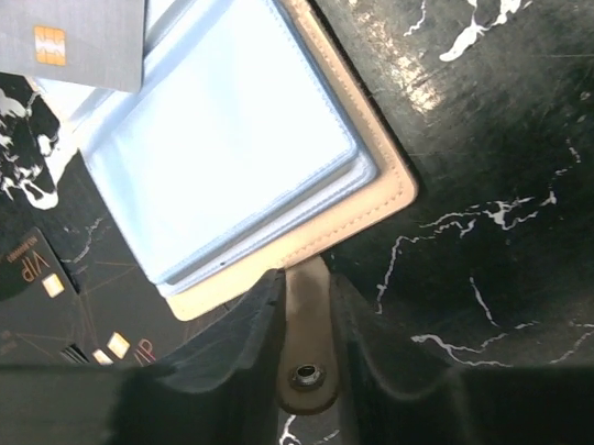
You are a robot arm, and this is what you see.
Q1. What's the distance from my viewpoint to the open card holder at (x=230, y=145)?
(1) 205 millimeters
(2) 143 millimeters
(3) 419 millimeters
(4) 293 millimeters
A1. 2

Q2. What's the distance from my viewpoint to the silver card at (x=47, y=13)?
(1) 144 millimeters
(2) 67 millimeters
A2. 1

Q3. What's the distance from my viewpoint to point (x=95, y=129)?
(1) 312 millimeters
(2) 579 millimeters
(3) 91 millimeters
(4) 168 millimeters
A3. 4

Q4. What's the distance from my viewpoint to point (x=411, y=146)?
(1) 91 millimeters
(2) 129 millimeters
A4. 2

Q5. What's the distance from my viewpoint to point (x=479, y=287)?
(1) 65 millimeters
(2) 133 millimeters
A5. 2

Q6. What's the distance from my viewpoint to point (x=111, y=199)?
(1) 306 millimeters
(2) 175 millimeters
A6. 2

